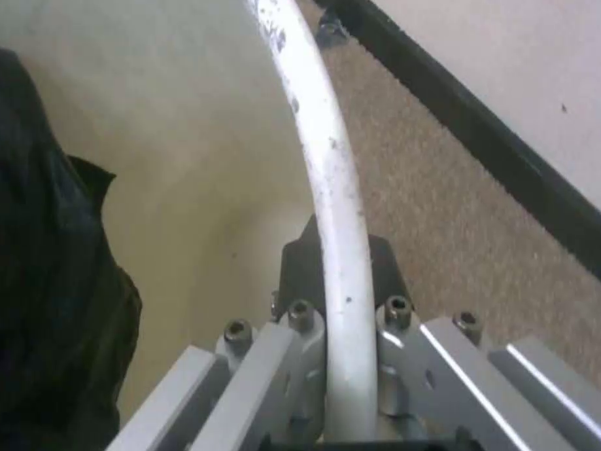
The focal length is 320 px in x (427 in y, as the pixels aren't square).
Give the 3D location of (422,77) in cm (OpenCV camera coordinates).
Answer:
(15.2, -13.8, 39.3)

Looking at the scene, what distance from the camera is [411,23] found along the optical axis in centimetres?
36.3

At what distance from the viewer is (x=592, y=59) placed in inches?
9.23

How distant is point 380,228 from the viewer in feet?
1.284

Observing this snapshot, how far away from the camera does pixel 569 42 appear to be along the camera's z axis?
0.240 metres

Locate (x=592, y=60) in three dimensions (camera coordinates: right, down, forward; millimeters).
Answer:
(218, -92, 234)

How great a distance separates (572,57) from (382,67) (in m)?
0.224

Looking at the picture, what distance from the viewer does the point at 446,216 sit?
0.377 meters

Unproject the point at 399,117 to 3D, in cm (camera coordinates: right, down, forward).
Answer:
(13.0, -10.6, 41.7)

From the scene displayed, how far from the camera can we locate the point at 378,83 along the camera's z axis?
0.431m

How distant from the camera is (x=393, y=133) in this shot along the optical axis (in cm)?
41.4

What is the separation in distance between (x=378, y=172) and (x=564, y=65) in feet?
0.647

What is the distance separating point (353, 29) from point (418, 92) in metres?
0.114

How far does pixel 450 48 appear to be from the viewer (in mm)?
339

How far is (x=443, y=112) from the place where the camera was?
1.289 feet
